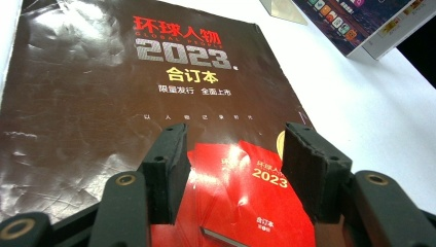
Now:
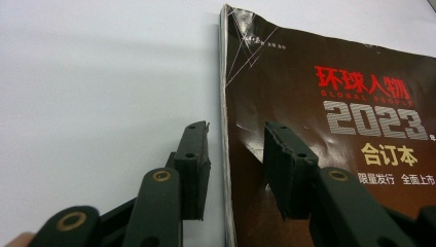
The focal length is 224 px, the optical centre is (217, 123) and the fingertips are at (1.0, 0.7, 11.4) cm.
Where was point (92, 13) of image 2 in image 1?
out of view
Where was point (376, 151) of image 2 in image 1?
[181, 73]
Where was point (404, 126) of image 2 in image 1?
[211, 59]
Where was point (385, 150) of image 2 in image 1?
[189, 73]
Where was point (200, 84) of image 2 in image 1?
out of view
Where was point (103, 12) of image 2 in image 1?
out of view
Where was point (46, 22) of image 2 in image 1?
out of view
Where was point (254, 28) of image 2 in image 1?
out of view
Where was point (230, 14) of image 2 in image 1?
out of view
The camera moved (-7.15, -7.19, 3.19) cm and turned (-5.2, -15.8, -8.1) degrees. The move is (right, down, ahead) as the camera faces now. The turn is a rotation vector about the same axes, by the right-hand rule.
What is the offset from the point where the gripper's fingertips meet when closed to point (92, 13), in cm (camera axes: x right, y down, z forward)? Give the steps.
In image 1: out of view, so can't triangulate
Depth ~ 13.1 cm
Right of the camera = (x - centre x) * depth / focal length = (92 - 217) * 13.1 / 224 = -7.3 cm
Down from the camera = (y - centre y) * depth / focal length = (13 - 123) * 13.1 / 224 = -6.4 cm
From the fingertips = (right, down, depth) - fingertips = (-7.3, -6.4, 13.1) - (1.0, 0.7, 11.4) = (-8.3, -7.1, 1.7) cm
Between the fingers? no
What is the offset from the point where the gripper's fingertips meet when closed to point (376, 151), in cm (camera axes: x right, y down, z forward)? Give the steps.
In image 1: (181, 73)
Lens distortion: small
Corrected for the turn = (181, 73) rotated by (5.2, 15.8, 8.1) degrees = (252, 51)
Shift in x = 252 - 376 = -124 px
Pixels from centre = 252 - 217 = 35 px
Depth = (focal length * move right - pixels from centre * move ahead) / shift = (224 * (-7.15) - 35 * 3.19) / (-124) = (-1601.6 - 111.65) / (-124) = -1713.25 / (-124) = 13.8 cm
Right of the camera = (x - centre x) * depth / focal length = (376 - 217) * 13.8 / 224 = 9.8 cm
Down from the camera = (y - centre y) * depth / focal length = (151 - 123) * 13.8 / 224 = 1.7 cm
From the fingertips = (right, down, depth) - fingertips = (9.8, 1.7, 13.8) - (1.0, 0.7, 11.4) = (8.8, 1.0, 2.4) cm
Between the fingers? no
